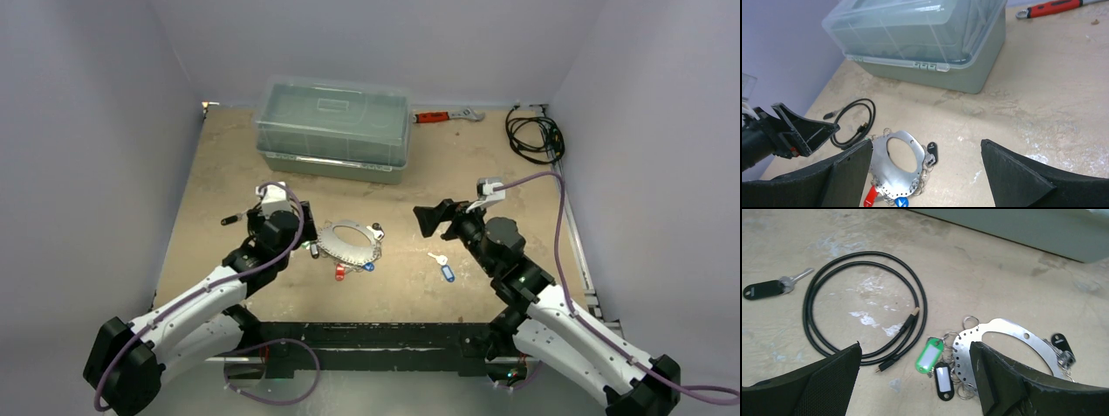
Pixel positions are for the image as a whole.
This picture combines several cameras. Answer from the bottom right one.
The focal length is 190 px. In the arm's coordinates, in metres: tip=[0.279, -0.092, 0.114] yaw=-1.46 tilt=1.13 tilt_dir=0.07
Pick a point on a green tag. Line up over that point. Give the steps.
Green tag: pixel (929, 355)
Spot straight below the gripper: (914, 353)
Offset right in the picture ≈ 0.019 m
Offset up in the picture ≈ -0.003 m
Picture right, in the arm's axes = (cos(yaw), sin(yaw)) = (cos(-1.46), sin(-1.46)) = (0.111, -0.994)
Picture up, in the arm's axes = (-sin(yaw), cos(yaw)) = (0.994, 0.111)
Move = offset right × picture right + offset up × picture up = 0.019 × (0.111, -0.994) + (-0.003) × (0.994, 0.111) = (-0.001, -0.019) m
Goal = tip + move = (0.279, -0.092) + (-0.001, -0.019) = (0.278, -0.111) m
Length of the move = √((-0.001)² + (-0.019)²) = 0.019 m
Lined up before moving (within 0.02 m)? 0.019 < 0.02, so yes
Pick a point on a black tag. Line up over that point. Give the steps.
Black tag: pixel (768, 289)
Spot straight below the gripper: (914, 353)
Offset right in the picture ≈ -0.192 m
Offset up in the picture ≈ 0.080 m
Picture right, in the arm's axes = (cos(yaw), sin(yaw)) = (cos(-1.46), sin(-1.46)) = (0.111, -0.994)
Picture up, in the arm's axes = (-sin(yaw), cos(yaw)) = (0.994, 0.111)
Move = offset right × picture right + offset up × picture up = -0.192 × (0.111, -0.994) + 0.080 × (0.994, 0.111) = (0.058, 0.200) m
Goal = tip + move = (0.279, -0.092) + (0.058, 0.200) = (0.337, 0.108) m
Length of the move = √(0.058² + 0.200²) = 0.208 m
Lined up before moving (within 0.02 m)? 0.208 ≥ 0.02, so no
